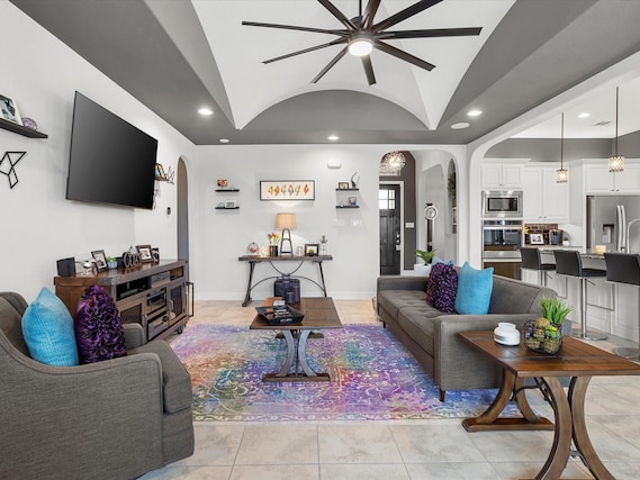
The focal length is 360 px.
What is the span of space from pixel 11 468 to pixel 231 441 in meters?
0.99

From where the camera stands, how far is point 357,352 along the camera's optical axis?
3.46m

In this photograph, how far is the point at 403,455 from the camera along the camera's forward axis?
6.25ft

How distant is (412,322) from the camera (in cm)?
306

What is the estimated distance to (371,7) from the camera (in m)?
2.16

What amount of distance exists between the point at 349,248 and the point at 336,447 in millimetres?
4288

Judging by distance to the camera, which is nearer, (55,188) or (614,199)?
(55,188)

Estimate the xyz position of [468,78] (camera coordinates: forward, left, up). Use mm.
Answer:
(4018, -1655, 1807)

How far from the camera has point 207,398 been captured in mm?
2540

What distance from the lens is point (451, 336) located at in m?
2.42

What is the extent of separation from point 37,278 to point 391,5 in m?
3.73

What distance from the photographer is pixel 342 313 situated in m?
5.14

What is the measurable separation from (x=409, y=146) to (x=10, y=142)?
17.2 feet

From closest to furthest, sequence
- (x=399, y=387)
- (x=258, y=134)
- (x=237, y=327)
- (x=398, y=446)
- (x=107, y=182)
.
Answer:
(x=398, y=446), (x=399, y=387), (x=107, y=182), (x=237, y=327), (x=258, y=134)

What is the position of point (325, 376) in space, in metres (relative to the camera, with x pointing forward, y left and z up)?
(2.84, -0.04, -1.08)

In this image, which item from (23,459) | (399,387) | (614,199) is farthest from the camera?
(614,199)

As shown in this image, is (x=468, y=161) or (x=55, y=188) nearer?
(x=55, y=188)

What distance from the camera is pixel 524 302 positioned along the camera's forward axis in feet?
8.68

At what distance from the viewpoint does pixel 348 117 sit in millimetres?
5174

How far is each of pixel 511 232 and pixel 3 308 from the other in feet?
21.7

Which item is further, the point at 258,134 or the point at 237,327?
the point at 258,134

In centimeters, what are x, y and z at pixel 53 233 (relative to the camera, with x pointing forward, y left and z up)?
(274, 206, 5)

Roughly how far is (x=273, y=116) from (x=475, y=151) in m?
3.25
